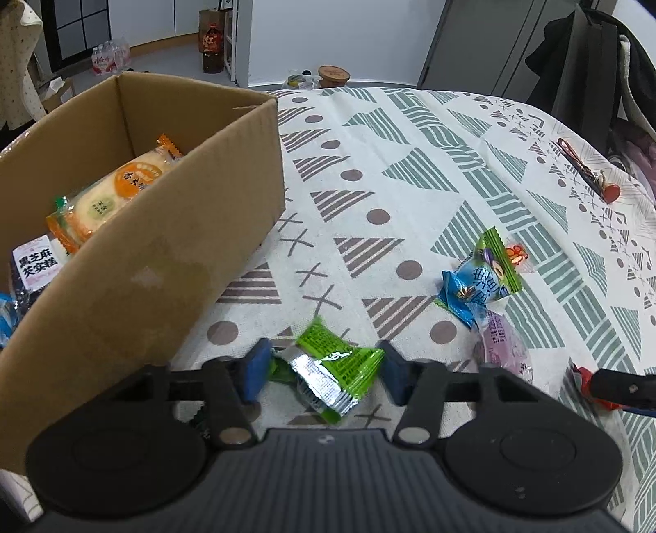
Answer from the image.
the spot at pixel (427, 79) range from camera = 1.341 metres
the spot at pixel (400, 49) range from camera = 1.185 metres
the spot at pixel (521, 326) range from camera = 0.190 metres
the spot at pixel (139, 445) range from camera = 0.049 metres
